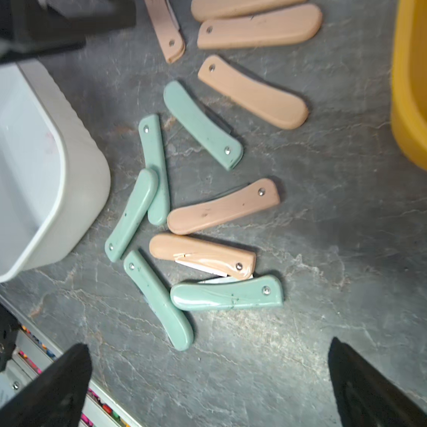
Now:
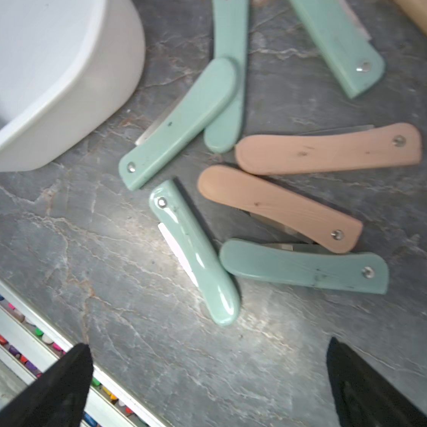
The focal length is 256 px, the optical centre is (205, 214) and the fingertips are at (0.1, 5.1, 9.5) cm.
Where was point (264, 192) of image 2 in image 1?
[187, 246]
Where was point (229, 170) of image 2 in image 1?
[164, 236]
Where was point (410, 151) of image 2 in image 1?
[270, 196]
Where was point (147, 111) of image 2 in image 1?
[118, 207]
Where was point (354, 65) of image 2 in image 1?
[223, 151]
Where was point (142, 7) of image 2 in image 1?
[107, 147]
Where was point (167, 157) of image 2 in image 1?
[129, 235]
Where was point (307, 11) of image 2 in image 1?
[190, 127]
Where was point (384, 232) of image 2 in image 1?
[277, 257]
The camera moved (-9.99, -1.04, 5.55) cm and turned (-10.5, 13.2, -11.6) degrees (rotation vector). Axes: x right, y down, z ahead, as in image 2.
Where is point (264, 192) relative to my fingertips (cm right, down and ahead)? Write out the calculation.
Same point in image 1: (187, 246)
Lens distortion: small
Without the rotation = (187, 246) rotated by (10.5, -13.2, 11.6) degrees = (125, 189)
Disparity in x = 125 − 264 = -139 px
Pixels from centre = 125 − 205 = -80 px
Depth = (focal length × move right − pixels from centre × move ahead) ÷ disparity = (256 × (-9.99) − (-80) × 5.55) ÷ (-139) = (-2557.44 − (-444)) ÷ (-139) = -2113.44 ÷ (-139) = 15.2 cm
Right of the camera = (x − centre x) × depth ÷ focal length = (264 − 205) × 15.2 ÷ 256 = 3.5 cm
Down from the camera = (y − centre y) × depth ÷ focal length = (192 − 214) × 15.2 ÷ 256 = -1.3 cm
Offset = (right, down, depth) − fingertips = (3.5, -1.3, 15.2) − (0.1, 5.1, 9.5) = (3.4, -6.4, 5.7) cm
Between the fingers? no
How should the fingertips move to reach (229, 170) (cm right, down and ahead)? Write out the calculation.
Same point in image 1: (164, 236)
Lens distortion: small
Without the rotation = (164, 236) rotated by (10.5, -13.2, 11.6) degrees = (101, 173)
Disparity in x = 101 − 229 = -128 px
Pixels from centre = 101 − 205 = -104 px
Depth = (focal length × move right − pixels from centre × move ahead) ÷ disparity = (256 × (-9.99) − (-104) × 5.55) ÷ (-128) = (-2557.44 − (-577.2)) ÷ (-128) = -1980.24 ÷ (-128) = 15.5 cm
Right of the camera ≈ 1.5 cm
Down from the camera ≈ -2.5 cm
Offset = (right, down, depth) − fingertips = (1.5, -2.5, 15.5) − (0.1, 5.1, 9.5) = (1.4, -7.6, 6.0) cm
Between the fingers? no
